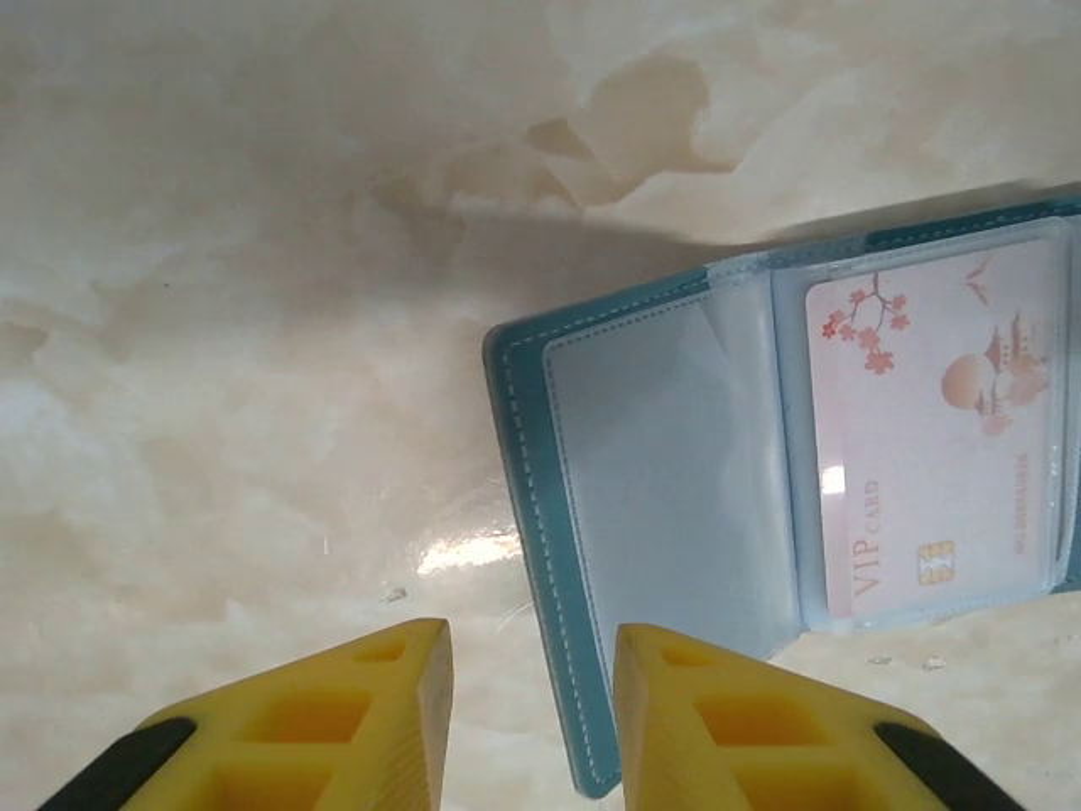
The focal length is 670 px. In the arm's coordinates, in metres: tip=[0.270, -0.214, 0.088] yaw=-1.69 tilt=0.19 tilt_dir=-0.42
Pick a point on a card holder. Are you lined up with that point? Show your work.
Card holder: pixel (521, 440)
Going straight down, the gripper lands at: (524, 541)
Gap right in the picture ≈ -0.001 m
Gap up in the picture ≈ 0.020 m
Picture right, in the arm's axes = (cos(yaw), sin(yaw)) = (cos(-1.69), sin(-1.69)) = (-0.119, -0.993)
Picture up, in the arm's axes = (-sin(yaw), cos(yaw)) = (0.993, -0.119)
Move = gap right * picture right + gap up * picture up = -0.001 * (-0.119, -0.993) + 0.020 * (0.993, -0.119) = (0.020, -0.001) m
Target = tip + move = (0.270, -0.214) + (0.020, -0.001) = (0.290, -0.215) m
Length of the move = sqrt(0.020^2 + (-0.001)^2) = 0.02002 m
Lined up (within 0.02 m)? 0.02002 >= 0.02, so no
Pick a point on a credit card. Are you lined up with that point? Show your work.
Credit card: pixel (938, 440)
Going straight down, the gripper lands at: (524, 541)
Gap right in the picture ≈ 0.097 m
Gap up in the picture ≈ 0.011 m
Picture right, in the arm's axes = (cos(yaw), sin(yaw)) = (cos(-1.69), sin(-1.69)) = (-0.119, -0.993)
Picture up, in the arm's axes = (-sin(yaw), cos(yaw)) = (0.993, -0.119)
Move = gap right * picture right + gap up * picture up = 0.097 * (-0.119, -0.993) + 0.011 * (0.993, -0.119) = (-0.001, -0.098) m
Target = tip + move = (0.270, -0.214) + (-0.001, -0.098) = (0.269, -0.312) m
Length of the move = sqrt((-0.001)^2 + (-0.098)^2) = 0.098 m
Lined up (within 0.02 m)? 0.098 >= 0.02, so no
